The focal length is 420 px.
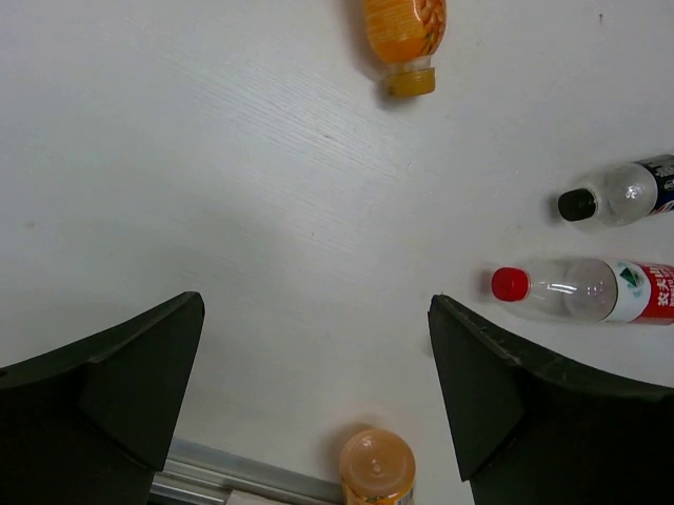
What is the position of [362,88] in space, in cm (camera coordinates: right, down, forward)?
(2.9, -14.5, 35.7)

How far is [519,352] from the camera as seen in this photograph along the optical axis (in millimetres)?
89

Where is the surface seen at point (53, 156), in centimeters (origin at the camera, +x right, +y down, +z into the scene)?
(-20.8, -7.6, 30.9)

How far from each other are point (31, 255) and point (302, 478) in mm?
302

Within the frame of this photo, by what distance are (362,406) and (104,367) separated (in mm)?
338

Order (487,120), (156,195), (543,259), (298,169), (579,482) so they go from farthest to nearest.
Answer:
(543,259), (487,120), (298,169), (156,195), (579,482)

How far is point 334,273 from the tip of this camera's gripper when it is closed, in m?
0.22

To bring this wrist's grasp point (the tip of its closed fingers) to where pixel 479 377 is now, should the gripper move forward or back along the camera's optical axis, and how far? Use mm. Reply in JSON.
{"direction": "back", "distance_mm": 49}

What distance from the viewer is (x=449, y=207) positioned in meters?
0.39

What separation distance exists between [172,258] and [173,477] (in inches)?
7.72

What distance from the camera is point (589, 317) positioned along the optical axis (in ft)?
1.35

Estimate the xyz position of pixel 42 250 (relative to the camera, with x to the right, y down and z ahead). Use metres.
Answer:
(-0.220, -0.004, 0.315)

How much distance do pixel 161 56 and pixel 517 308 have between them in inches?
15.64

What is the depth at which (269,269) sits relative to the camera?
14.05 inches

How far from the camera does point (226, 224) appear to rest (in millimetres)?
344

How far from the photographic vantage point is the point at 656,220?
0.45 meters

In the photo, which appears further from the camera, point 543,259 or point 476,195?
point 543,259

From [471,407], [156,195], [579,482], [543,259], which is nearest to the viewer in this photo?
[579,482]

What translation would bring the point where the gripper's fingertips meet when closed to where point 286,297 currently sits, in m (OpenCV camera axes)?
(-0.031, 0.019, 0.214)

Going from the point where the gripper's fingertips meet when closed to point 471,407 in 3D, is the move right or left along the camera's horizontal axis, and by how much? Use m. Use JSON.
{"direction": "right", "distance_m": 0.042}

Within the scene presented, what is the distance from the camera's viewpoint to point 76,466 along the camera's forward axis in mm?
78

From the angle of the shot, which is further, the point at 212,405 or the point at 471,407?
the point at 212,405

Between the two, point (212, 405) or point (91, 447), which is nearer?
point (91, 447)

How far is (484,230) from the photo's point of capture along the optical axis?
400 millimetres

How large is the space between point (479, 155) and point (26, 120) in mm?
377

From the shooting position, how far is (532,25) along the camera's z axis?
0.39 meters

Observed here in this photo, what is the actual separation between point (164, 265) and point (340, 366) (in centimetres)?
17.9
